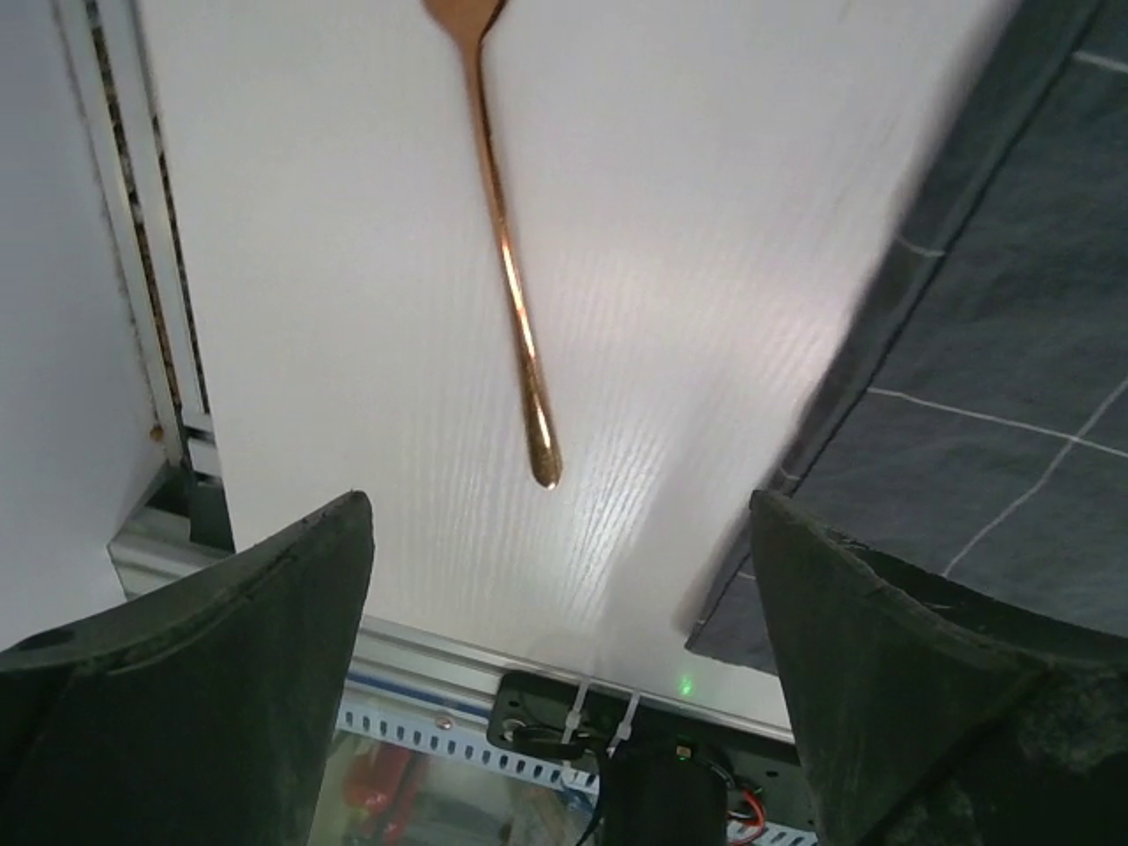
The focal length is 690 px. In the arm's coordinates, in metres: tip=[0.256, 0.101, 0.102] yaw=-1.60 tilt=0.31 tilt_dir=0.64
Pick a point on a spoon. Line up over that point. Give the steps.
Spoon: at (464, 27)
Where the gripper would land: (614, 319)
Offset right in the image ≈ -0.040 m
Offset up in the image ≈ 0.083 m
Image right, in the arm's axes = (cos(yaw), sin(yaw)) = (cos(-1.60), sin(-1.60)) = (-0.029, -1.000)
Image up, in the arm's axes = (-sin(yaw), cos(yaw)) = (1.000, -0.029)
Move = offset right · image right + offset up · image up = -0.040 · (-0.029, -1.000) + 0.083 · (1.000, -0.029) = (0.084, 0.038) m
New position = tip + move = (0.256, 0.101) + (0.084, 0.038) = (0.340, 0.139) m
Length of the move = √(0.084² + 0.038²) = 0.092 m
Lined up before the move (within 0.02 m)? 0.092 ≥ 0.02, so no
